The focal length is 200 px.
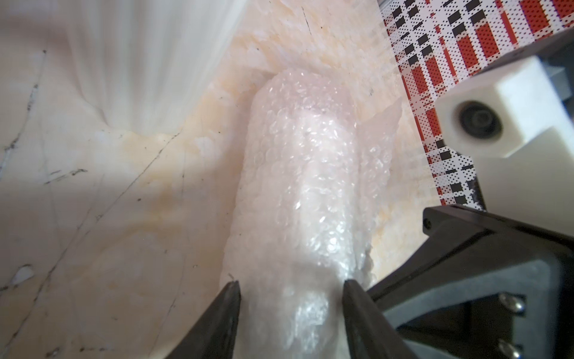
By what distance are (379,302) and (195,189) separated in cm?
12.7

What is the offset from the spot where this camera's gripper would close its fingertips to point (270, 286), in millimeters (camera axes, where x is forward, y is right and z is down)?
(0, -9, -2)

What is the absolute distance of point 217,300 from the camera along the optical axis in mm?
79

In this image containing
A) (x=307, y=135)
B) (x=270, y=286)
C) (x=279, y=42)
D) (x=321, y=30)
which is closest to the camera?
(x=270, y=286)

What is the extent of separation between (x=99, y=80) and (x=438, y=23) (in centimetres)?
70.5

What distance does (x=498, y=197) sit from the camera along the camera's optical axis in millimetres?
116

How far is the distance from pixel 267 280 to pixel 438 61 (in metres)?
0.659

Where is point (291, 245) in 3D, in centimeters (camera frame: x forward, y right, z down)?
(10.2, 0.1, 3.2)

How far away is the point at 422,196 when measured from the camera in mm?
406

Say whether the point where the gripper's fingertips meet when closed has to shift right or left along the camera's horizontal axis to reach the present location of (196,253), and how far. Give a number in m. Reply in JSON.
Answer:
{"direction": "left", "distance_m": 0.062}

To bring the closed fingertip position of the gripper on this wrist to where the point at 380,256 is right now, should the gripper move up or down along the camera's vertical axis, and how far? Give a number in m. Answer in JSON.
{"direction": "down", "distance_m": 0.046}

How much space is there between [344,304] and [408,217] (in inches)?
12.02

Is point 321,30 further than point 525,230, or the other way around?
point 321,30

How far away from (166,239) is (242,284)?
0.060m

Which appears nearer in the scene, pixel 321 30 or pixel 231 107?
pixel 231 107

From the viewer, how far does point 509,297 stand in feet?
0.280

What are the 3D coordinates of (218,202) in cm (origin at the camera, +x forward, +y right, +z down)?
(14.9, -5.3, 1.7)

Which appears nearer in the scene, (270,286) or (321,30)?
(270,286)

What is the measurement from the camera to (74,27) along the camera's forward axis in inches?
2.73

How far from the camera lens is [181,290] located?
124mm

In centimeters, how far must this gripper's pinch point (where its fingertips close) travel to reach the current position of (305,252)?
1.8

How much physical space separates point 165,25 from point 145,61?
2.0 centimetres

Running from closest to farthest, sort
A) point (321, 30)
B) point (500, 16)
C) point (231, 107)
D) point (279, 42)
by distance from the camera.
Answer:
point (231, 107) < point (279, 42) < point (321, 30) < point (500, 16)

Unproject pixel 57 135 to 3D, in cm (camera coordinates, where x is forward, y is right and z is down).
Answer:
(10.6, -12.2, -2.0)

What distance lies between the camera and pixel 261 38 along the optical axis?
219 millimetres

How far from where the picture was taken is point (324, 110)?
0.135m

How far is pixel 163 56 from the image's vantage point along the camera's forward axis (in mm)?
76
